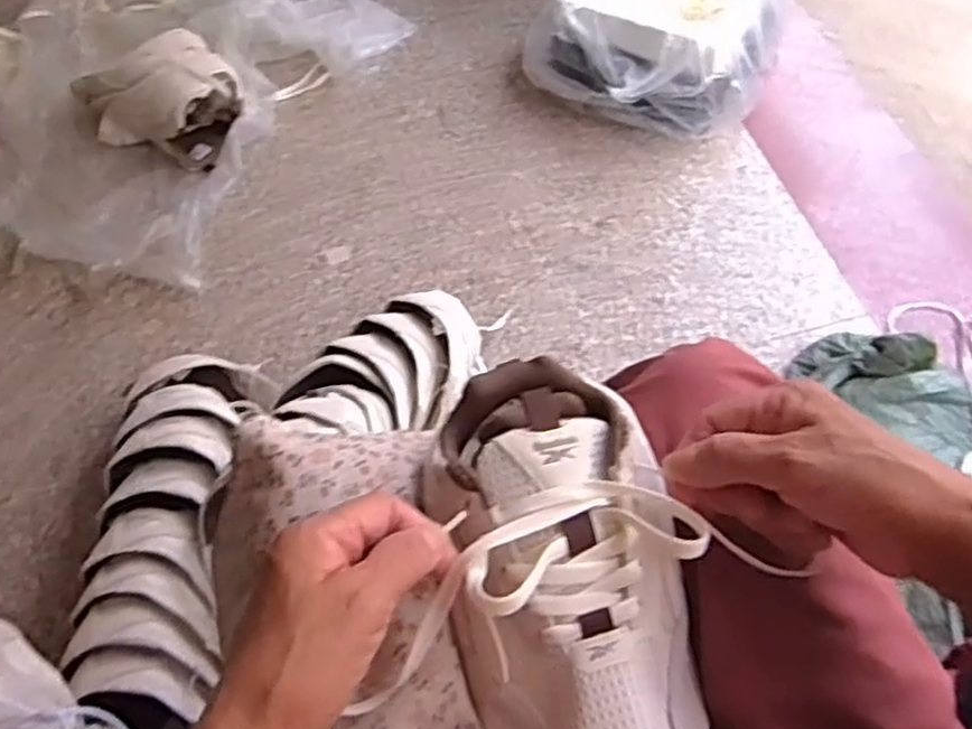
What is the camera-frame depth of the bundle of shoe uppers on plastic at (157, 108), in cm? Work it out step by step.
Opposite edges: (101, 142), (234, 70)
True size across the view ≈ 22.5 cm
Apparent size = sqrt((234 - 101)^2 + (142 - 70)^2) = 151 px
Focal length ≈ 770 px
Depth = focal length * true size / apparent size = 770 * 22.5 / 151 = 114.7 cm
